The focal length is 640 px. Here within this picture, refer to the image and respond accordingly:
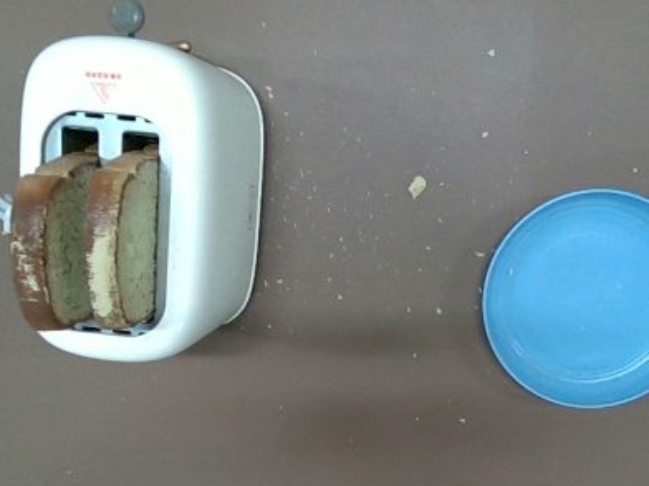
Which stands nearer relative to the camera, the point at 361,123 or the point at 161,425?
the point at 361,123

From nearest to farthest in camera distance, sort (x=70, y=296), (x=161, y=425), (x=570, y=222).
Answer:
(x=70, y=296) → (x=570, y=222) → (x=161, y=425)

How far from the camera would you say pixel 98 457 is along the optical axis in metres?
0.65

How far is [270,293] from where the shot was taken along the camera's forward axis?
1.997ft

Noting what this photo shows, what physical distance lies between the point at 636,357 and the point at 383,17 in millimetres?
382

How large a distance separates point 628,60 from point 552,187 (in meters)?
0.12

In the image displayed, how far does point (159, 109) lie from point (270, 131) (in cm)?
16.5

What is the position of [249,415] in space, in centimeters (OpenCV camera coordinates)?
(-7.3, 16.9, 62.6)

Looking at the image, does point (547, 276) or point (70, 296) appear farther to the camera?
point (547, 276)

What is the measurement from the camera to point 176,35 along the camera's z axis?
1.952 feet

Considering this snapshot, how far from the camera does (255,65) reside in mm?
588

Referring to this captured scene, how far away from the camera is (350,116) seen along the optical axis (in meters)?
0.58

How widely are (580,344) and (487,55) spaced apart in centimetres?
27.3

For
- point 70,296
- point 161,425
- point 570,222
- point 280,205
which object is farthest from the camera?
point 161,425

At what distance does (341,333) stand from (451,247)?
0.13 metres

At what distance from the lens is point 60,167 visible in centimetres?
41.5

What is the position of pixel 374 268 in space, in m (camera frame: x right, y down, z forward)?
(0.048, 0.024, 0.592)

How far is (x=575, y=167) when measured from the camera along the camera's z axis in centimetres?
55.6

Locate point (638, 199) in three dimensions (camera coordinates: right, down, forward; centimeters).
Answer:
(26.9, -3.8, 52.9)

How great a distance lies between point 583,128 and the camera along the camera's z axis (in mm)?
552

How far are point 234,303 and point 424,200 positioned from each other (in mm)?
191

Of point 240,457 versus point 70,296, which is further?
point 240,457

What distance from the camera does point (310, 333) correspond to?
60.7 centimetres
